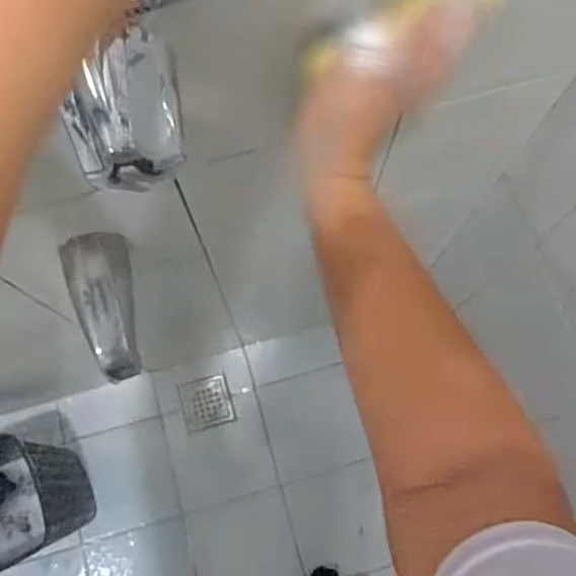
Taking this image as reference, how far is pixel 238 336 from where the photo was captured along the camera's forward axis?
4.219 feet

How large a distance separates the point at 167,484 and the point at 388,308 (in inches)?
38.81

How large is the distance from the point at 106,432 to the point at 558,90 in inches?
41.45

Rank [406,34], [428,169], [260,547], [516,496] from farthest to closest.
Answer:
[260,547] > [428,169] > [406,34] > [516,496]

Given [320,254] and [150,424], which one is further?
[150,424]

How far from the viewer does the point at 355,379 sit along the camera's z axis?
37.6cm

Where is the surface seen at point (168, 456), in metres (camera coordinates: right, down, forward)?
(-0.245, 0.347, 1.231)

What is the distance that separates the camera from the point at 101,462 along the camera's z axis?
1234 millimetres

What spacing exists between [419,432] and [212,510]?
977mm

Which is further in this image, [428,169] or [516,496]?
[428,169]

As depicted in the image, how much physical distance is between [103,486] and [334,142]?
1055 millimetres

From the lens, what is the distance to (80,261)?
0.58m

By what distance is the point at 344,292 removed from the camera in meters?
0.38

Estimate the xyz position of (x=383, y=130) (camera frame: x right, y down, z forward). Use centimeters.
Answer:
(6.2, -10.2, 38.8)

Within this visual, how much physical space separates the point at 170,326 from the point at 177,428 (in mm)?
221

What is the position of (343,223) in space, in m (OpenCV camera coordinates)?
(0.035, -0.041, 0.378)

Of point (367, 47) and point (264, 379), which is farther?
point (264, 379)

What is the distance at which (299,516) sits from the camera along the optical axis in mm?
1198

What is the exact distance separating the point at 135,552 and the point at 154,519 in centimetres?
6.8

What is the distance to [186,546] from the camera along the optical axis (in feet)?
3.88

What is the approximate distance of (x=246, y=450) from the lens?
124.4cm

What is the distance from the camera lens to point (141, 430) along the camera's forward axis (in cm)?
125.1

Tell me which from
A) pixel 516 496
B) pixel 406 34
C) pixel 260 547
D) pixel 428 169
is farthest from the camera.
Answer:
pixel 260 547
